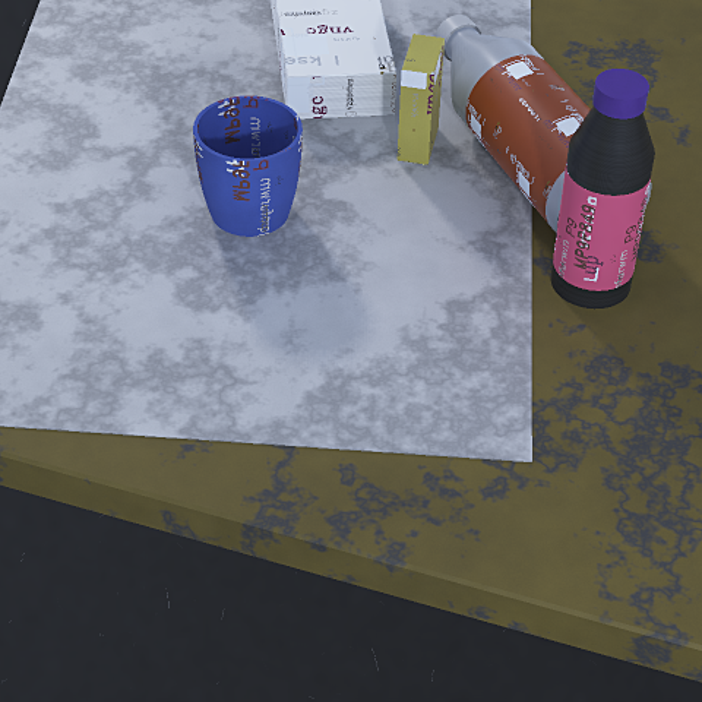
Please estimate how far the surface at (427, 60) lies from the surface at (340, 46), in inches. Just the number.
3.8
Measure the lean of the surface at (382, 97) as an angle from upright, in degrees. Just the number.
0
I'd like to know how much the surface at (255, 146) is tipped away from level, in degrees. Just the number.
82
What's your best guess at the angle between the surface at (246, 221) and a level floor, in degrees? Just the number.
78
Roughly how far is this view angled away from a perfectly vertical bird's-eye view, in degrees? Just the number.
46
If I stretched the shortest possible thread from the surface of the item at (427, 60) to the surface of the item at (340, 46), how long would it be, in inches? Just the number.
0.5
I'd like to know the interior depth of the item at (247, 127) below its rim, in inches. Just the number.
2.5
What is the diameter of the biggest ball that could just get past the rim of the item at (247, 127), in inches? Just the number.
2.4
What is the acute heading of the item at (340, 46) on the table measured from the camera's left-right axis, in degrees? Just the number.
84
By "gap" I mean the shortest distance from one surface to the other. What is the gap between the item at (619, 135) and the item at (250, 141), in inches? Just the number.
6.4
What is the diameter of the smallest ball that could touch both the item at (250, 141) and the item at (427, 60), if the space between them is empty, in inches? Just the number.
3.0
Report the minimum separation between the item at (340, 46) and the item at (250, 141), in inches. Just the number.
2.7
